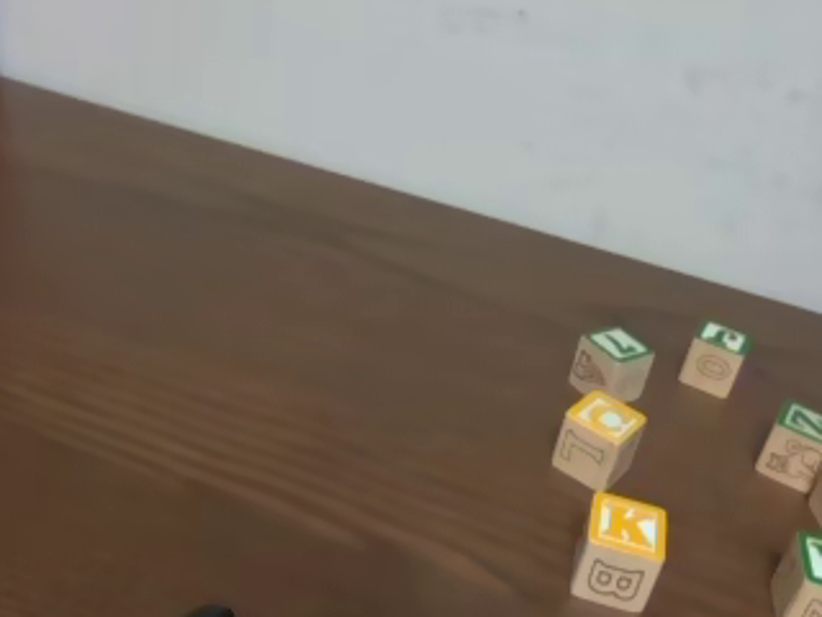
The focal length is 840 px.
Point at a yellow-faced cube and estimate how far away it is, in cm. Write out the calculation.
Position in the image: (599, 433)
Edge pixels: (578, 478), (619, 398)
Size in pixels = √((619 − 578)² + (478 − 398)²) = 90 px
Physical size ≈ 4.2 cm
Distance from the camera = focal length × physical size ÷ size in pixels = 840 × 4.2 ÷ 90 = 39.2 cm
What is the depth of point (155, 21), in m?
0.610
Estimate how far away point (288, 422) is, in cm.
37.8
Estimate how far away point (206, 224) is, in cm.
52.1
